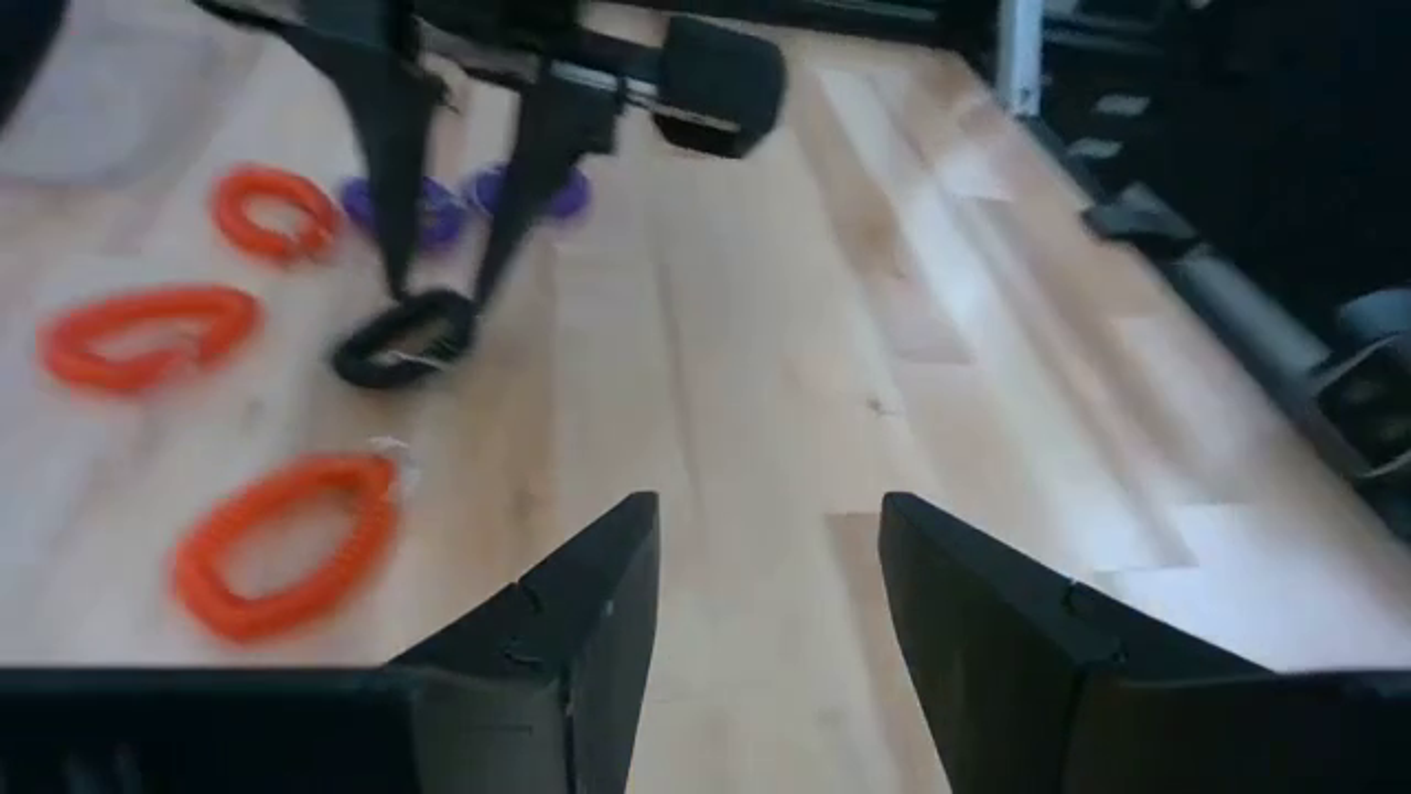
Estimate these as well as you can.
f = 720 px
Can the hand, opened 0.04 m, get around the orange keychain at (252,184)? No.
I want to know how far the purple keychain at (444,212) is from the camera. Approximately 31.3 cm.
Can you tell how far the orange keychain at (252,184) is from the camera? Approximately 30.1 cm.
